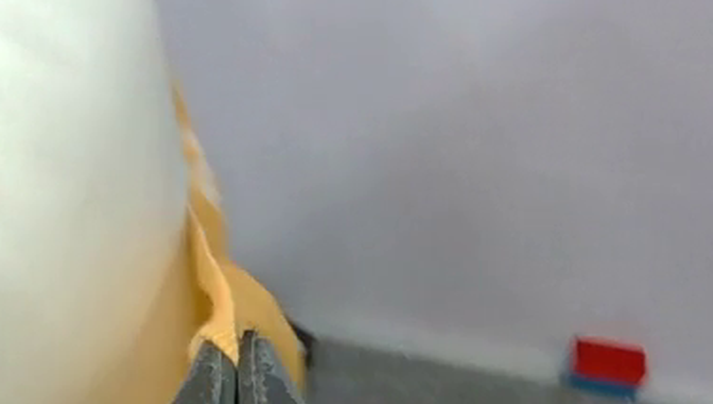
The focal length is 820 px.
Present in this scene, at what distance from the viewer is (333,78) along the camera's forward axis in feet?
2.182

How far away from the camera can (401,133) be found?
687 mm

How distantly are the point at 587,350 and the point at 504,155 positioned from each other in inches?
9.47

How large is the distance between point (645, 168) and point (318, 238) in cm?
28.7

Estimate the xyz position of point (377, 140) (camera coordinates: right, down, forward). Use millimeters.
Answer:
(15, -50, 697)

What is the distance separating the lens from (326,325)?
2.773 ft

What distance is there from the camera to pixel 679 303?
2.487 feet

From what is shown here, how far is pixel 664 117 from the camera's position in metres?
0.642

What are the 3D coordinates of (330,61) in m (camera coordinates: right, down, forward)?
(-0.023, -0.110, 0.655)

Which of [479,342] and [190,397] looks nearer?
[190,397]

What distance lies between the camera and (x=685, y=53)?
0.608 meters

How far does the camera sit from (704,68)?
613mm

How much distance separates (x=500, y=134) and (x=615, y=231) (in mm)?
136

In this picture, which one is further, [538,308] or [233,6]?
[538,308]

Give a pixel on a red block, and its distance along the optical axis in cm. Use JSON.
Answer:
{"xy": [608, 359], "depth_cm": 80.4}

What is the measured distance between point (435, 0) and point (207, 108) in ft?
0.705

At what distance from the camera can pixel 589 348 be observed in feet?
2.658

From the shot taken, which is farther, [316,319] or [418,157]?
[316,319]
